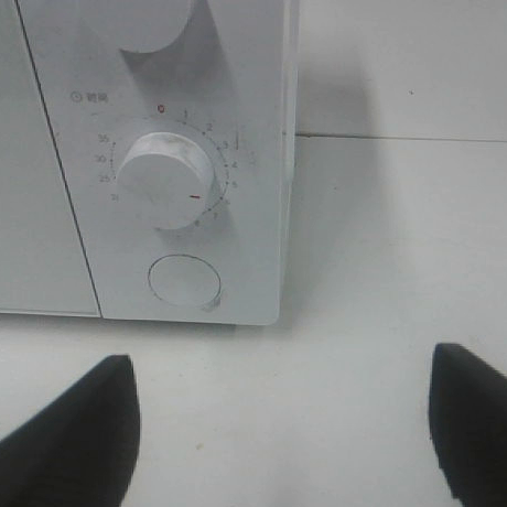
Input: How far is the round dial at <165, 173> from the end of the gripper fingers (cm)? A rough figure will do.
Output: 11
Input: Should you shift left or right to be lined up with the round button at <182, 280>?
Output: left
Input: Range to the round button at <182, 280> (cm)? A rough figure will do.
Output: 26
